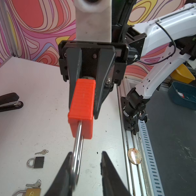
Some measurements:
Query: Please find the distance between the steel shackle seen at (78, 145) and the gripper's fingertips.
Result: 1.9 cm
